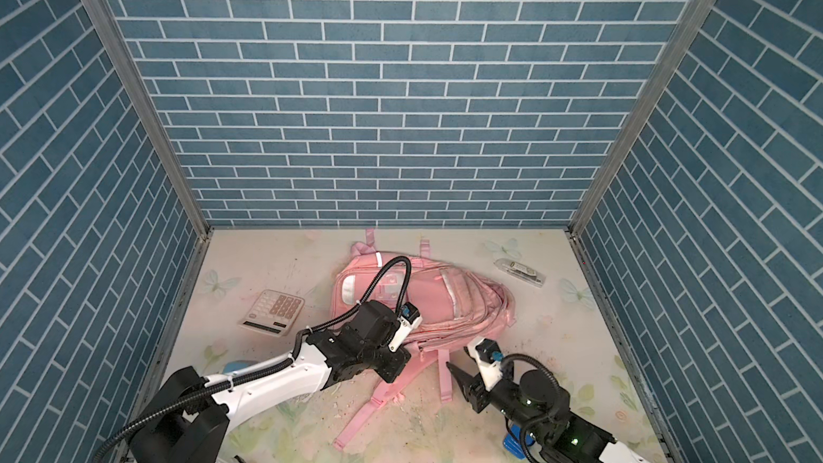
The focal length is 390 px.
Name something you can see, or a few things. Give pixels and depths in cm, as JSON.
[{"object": "pink white calculator", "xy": [273, 312], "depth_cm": 101.1}, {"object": "clear plastic pen box", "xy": [525, 273], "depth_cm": 111.4}]
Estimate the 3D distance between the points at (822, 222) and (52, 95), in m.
1.260
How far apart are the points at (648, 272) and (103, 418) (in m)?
1.276
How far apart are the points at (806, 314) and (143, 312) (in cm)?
128.1
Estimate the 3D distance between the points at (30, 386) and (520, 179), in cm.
118.4
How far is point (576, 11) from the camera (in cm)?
80.9
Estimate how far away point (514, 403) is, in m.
0.664
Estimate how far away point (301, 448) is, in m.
0.827
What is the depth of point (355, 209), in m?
1.222
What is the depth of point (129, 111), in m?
0.912
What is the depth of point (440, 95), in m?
0.942
